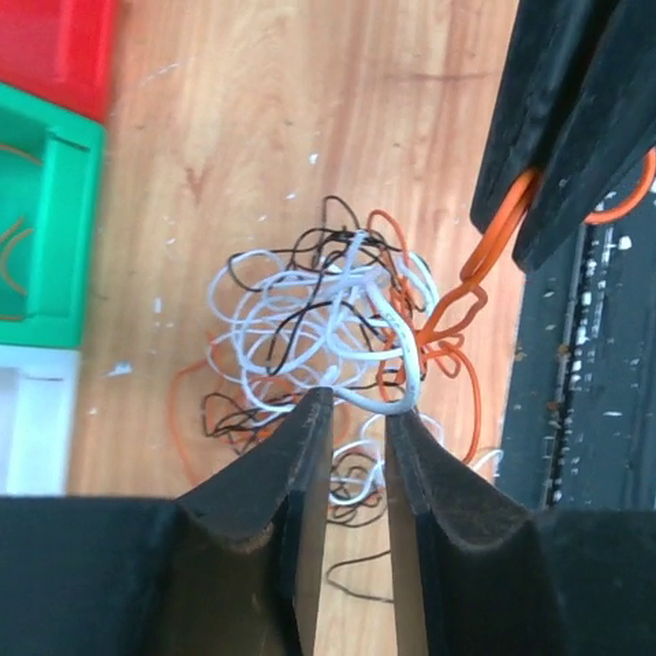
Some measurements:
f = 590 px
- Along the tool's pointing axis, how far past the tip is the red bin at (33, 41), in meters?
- 0.263 meters
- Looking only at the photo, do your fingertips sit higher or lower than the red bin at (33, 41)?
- lower
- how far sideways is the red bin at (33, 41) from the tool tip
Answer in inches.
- 7.7 inches to the left
